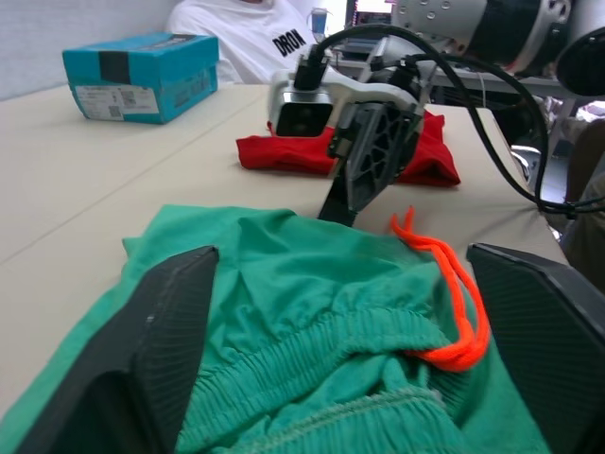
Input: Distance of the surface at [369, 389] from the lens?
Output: 15 cm
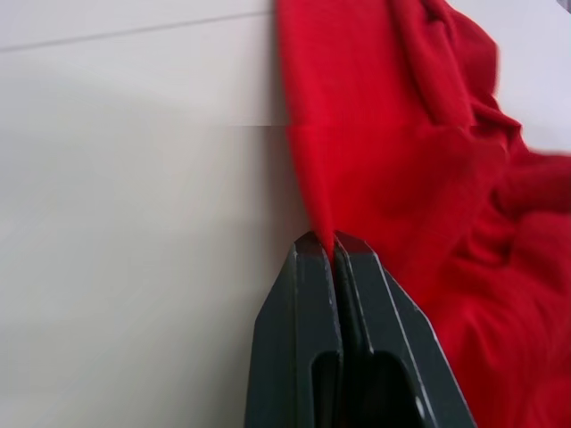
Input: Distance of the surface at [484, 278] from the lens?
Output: 11 cm
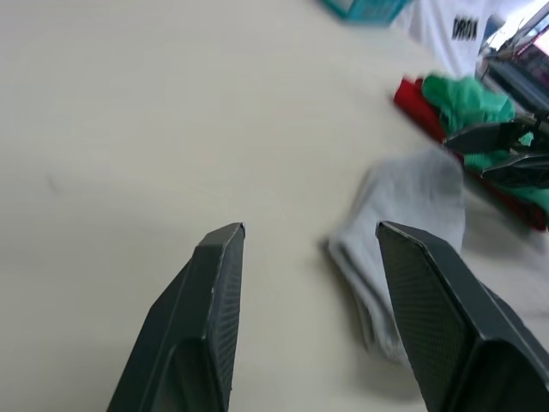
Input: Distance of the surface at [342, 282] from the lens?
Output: 18 cm
